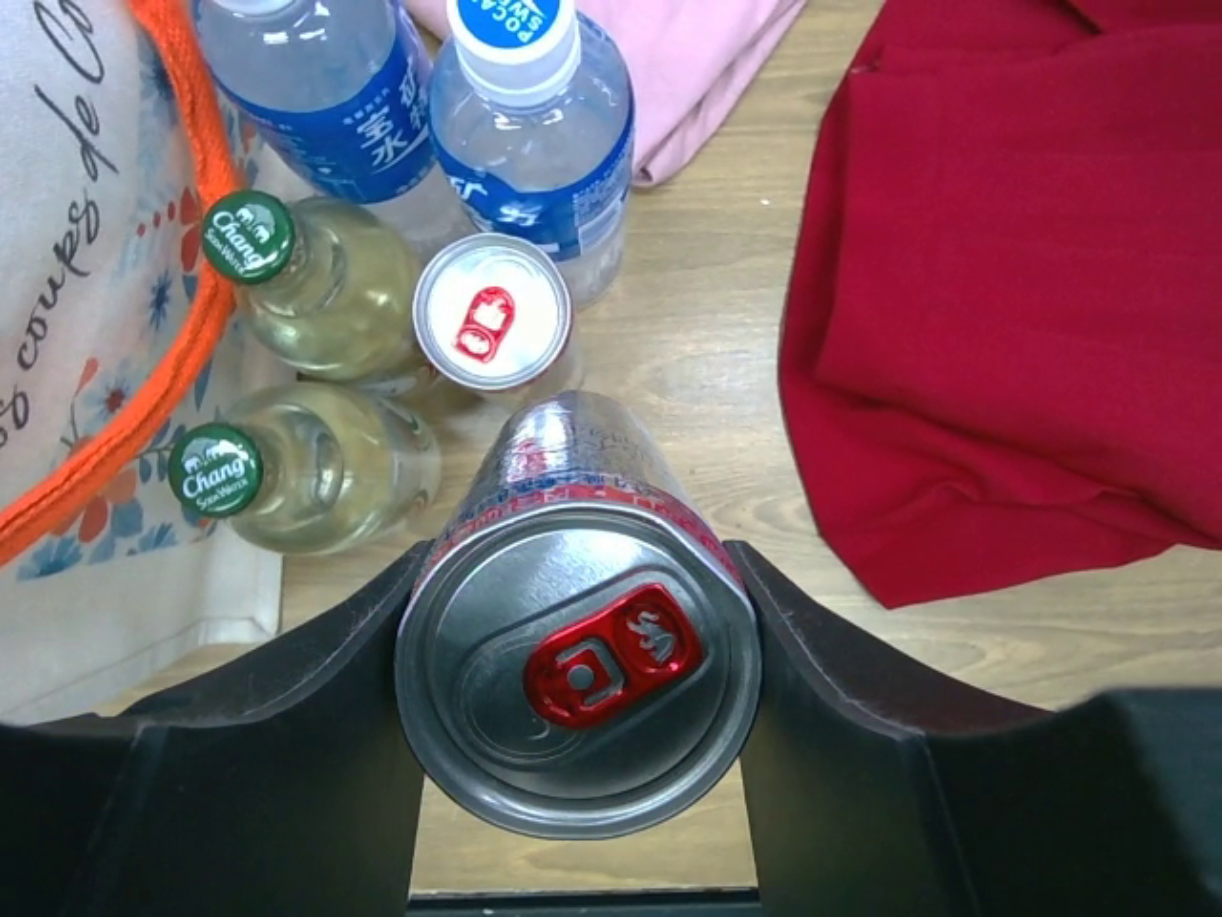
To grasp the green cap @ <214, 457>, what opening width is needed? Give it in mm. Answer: 26 mm
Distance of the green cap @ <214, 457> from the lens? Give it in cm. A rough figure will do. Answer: 21 cm
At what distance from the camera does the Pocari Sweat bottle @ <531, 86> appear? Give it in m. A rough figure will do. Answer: 0.18 m
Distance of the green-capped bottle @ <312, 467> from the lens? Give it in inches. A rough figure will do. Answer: 10 in
